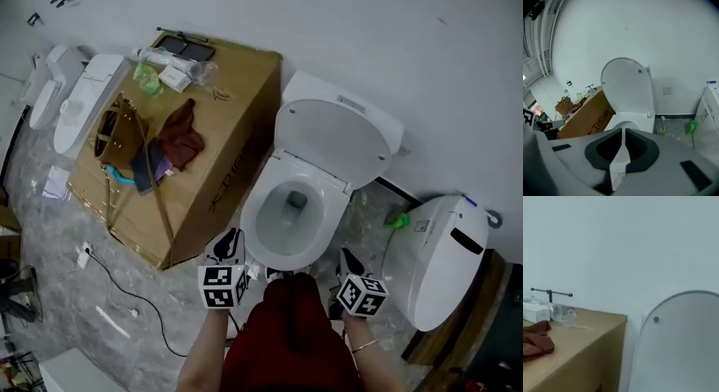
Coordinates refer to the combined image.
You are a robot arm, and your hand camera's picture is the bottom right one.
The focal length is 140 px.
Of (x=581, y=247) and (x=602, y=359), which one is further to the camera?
(x=581, y=247)

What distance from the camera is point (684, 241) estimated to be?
593 mm

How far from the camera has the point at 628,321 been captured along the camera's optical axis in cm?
66.5

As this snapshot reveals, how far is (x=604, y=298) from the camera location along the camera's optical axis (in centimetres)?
69.8

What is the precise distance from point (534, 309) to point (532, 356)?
291 millimetres

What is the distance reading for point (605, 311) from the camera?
27.44 inches

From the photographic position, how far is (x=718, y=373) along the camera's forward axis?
1.080ft

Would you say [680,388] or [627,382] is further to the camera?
[627,382]

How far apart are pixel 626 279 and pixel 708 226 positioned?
41.4 cm

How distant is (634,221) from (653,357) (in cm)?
57.3

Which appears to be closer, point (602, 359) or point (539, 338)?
point (539, 338)

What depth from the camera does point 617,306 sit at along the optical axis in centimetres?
68.1

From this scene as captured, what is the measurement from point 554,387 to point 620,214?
701 millimetres

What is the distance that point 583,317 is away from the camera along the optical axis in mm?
580

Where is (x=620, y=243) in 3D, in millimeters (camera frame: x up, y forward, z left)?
(225, 673, 6)

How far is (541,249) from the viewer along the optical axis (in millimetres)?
804

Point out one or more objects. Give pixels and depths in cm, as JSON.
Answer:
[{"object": "upright lid", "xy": [694, 348], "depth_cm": 36.3}]

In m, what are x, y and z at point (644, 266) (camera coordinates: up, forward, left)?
(0.121, 0.642, -0.099)
